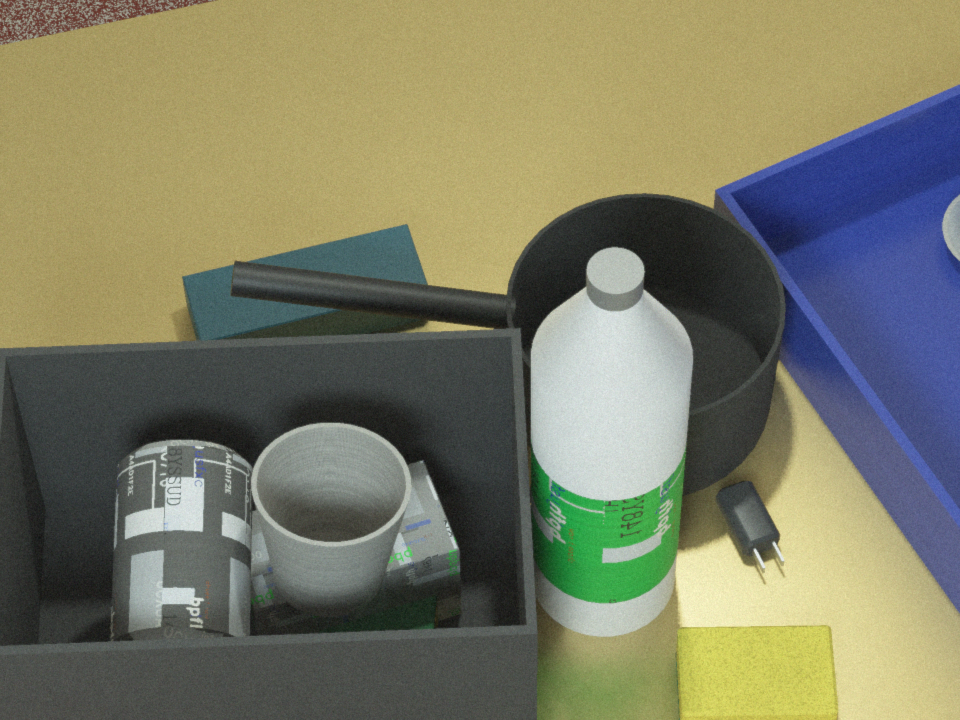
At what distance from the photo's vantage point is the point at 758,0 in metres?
2.03

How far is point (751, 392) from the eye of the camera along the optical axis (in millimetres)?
1746

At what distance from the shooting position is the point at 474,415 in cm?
173.2

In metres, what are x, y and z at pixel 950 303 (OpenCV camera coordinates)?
(0.304, -0.036, 1.879)

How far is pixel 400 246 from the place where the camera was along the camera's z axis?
6.148 ft

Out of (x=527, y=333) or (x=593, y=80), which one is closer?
(x=527, y=333)

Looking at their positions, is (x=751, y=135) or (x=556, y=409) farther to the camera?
(x=751, y=135)

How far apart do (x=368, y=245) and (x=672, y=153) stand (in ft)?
0.74

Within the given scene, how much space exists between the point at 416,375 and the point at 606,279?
8.45 inches

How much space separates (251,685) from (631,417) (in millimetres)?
256

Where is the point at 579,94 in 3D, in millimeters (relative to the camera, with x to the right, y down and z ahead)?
(68, -181, 1987)

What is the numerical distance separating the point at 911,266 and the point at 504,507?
322mm

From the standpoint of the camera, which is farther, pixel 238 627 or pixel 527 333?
pixel 527 333

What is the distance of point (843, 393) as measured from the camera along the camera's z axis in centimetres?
178.2

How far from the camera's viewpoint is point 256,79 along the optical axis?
6.556 ft

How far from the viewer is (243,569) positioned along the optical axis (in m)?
1.64

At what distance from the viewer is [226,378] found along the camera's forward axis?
5.544 feet
